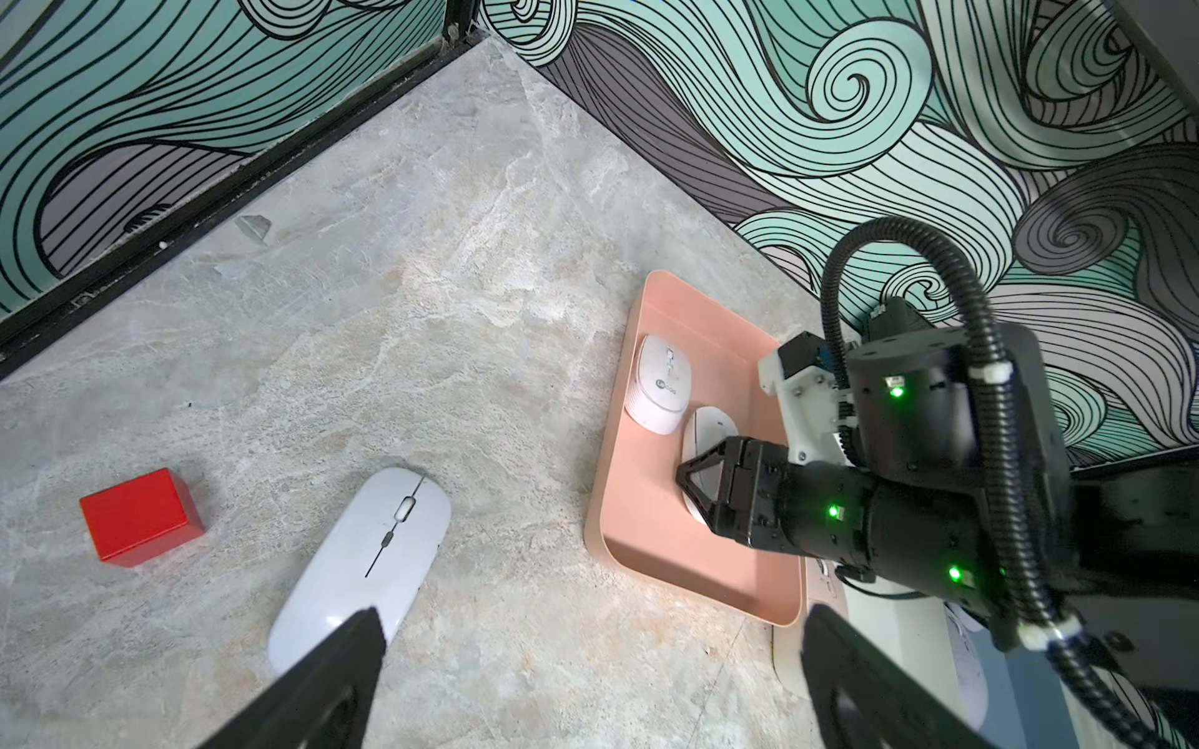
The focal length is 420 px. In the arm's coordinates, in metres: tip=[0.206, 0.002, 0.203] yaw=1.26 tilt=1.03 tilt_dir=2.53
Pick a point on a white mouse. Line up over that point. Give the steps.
White mouse: pixel (368, 568)
Going straight down, the gripper lands at: (449, 620)
Error right in the picture ≈ -0.050 m
Error up in the picture ≈ 0.024 m
Picture right, in the arm's axes = (cos(yaw), sin(yaw)) = (cos(1.26), sin(1.26)) = (0.306, 0.952)
Picture up, in the arm's axes = (-sin(yaw), cos(yaw)) = (-0.952, 0.306)
Move = error right · picture right + error up · picture up = -0.050 · (0.306, 0.952) + 0.024 · (-0.952, 0.306) = (-0.038, -0.040) m
Target = tip + move = (0.206, 0.002) + (-0.038, -0.040) = (0.168, -0.038) m
Length of the move = √((-0.038)² + (-0.040)²) = 0.055 m
Lined up before moving (within 0.02 m)? 0.055 ≥ 0.02, so no
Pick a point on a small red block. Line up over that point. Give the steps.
Small red block: pixel (143, 518)
Going straight down, the gripper lands at: (449, 620)
Error right in the picture ≈ -0.147 m
Error up in the picture ≈ 0.039 m
Picture right, in the arm's axes = (cos(yaw), sin(yaw)) = (cos(1.26), sin(1.26)) = (0.306, 0.952)
Picture up, in the arm's axes = (-sin(yaw), cos(yaw)) = (-0.952, 0.306)
Move = error right · picture right + error up · picture up = -0.147 · (0.306, 0.952) + 0.039 · (-0.952, 0.306) = (-0.082, -0.128) m
Target = tip + move = (0.206, 0.002) + (-0.082, -0.128) = (0.124, -0.126) m
Length of the move = √((-0.082)² + (-0.128)²) = 0.152 m
Lined up before moving (within 0.02 m)? 0.152 ≥ 0.02, so no
